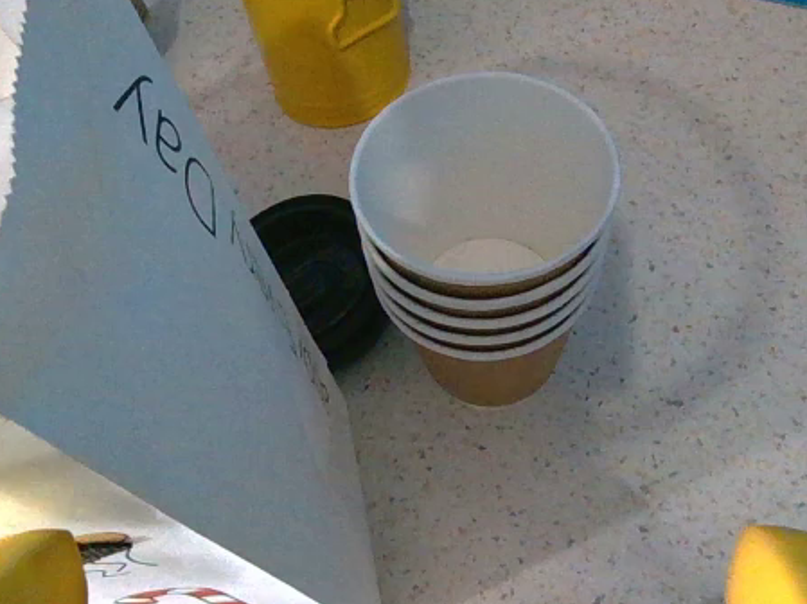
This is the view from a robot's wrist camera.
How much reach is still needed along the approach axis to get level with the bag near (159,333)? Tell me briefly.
1.7 inches along the approach axis.
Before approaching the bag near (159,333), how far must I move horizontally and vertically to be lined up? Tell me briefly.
That's 1.7 inches to the left and 0.4 inches up.
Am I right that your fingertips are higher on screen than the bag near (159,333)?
No.
